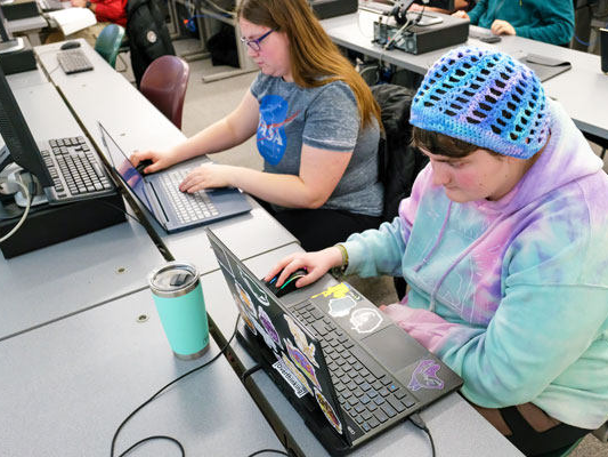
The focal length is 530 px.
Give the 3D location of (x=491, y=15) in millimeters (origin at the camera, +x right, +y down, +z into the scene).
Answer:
(1086, -1235, 3028)

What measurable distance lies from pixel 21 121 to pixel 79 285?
1.26 ft

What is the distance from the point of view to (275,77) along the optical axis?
5.27 ft

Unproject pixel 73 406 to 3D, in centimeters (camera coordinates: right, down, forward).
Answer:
(-39, 30, 91)

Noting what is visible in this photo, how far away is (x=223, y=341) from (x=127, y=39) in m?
3.63

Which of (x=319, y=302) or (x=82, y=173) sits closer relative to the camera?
(x=319, y=302)

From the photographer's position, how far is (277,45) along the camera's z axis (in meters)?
1.45

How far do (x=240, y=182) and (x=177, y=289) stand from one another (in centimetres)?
66

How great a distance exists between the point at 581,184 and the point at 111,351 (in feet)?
2.90

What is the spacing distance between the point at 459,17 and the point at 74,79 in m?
1.98

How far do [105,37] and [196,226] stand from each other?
2.32 metres

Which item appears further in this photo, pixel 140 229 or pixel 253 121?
pixel 253 121

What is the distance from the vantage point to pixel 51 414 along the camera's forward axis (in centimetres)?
90

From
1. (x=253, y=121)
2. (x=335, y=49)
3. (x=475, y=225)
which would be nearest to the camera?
(x=475, y=225)

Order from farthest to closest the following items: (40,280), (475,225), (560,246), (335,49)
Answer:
(335,49), (40,280), (475,225), (560,246)

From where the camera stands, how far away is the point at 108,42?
313 centimetres

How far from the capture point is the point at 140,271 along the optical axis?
124cm

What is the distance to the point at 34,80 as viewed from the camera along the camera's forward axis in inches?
103

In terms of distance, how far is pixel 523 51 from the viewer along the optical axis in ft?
8.25

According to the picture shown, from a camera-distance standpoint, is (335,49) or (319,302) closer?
(319,302)

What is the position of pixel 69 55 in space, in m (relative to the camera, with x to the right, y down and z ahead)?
(-1.28, -0.94, 2.90)

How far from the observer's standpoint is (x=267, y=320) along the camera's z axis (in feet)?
2.63

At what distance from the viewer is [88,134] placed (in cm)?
201
